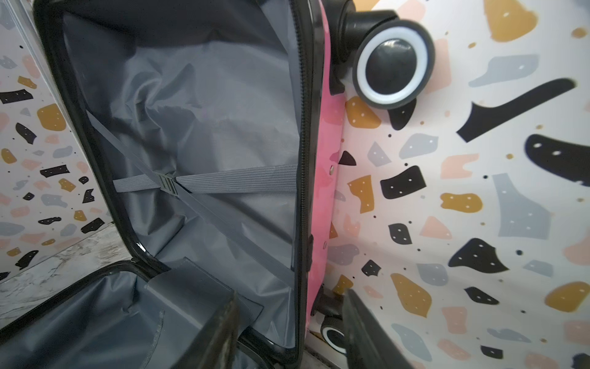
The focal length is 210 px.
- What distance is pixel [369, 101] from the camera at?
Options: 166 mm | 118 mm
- 166 mm
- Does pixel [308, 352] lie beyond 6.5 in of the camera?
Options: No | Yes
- Yes
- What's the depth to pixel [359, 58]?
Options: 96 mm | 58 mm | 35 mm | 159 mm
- 159 mm
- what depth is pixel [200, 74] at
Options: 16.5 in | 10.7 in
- 10.7 in
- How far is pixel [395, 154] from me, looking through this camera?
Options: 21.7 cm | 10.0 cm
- 21.7 cm
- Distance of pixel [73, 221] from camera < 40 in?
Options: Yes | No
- Yes
